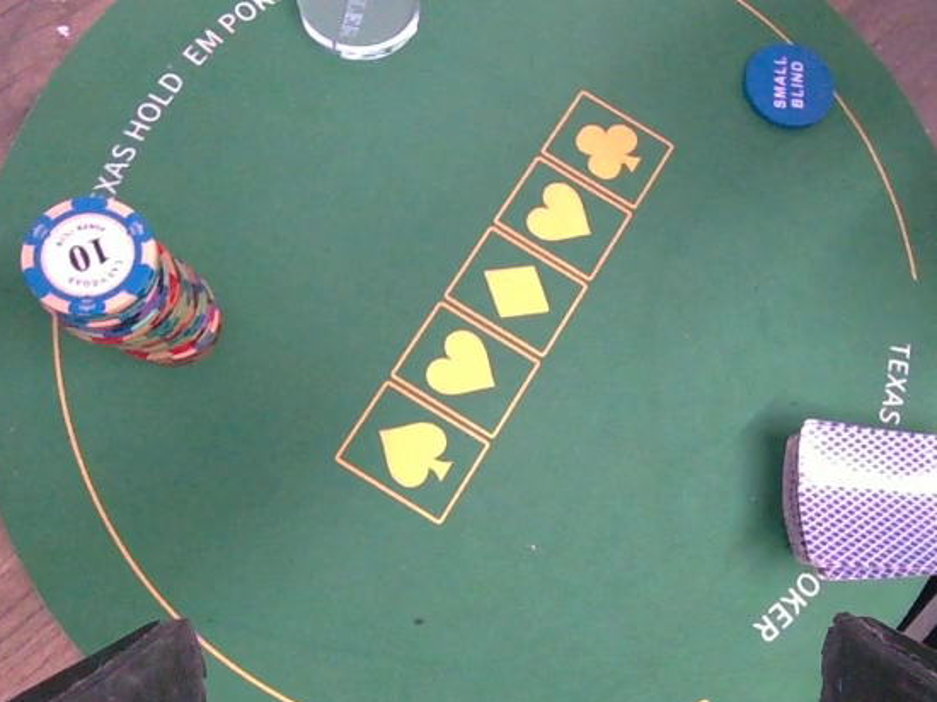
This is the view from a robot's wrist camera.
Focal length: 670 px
(1) In the wrist view, how should the gripper be shifted to sit in line with the blue disc near [786, 77]? No need to be exact.
Solution: 15 centimetres right and 9 centimetres up
(2) From the wrist cam's point of view, where is the blue-white chip near [89, 247] relative to the gripper's aim, horizontally and vertically? No need to be exact.
Solution: 13 centimetres left and 3 centimetres up
(3) How far past the fingertips, in the pointing direction, is the blue-white chip near [89, 247]? No need to be exact.
Solution: approximately 14 centimetres
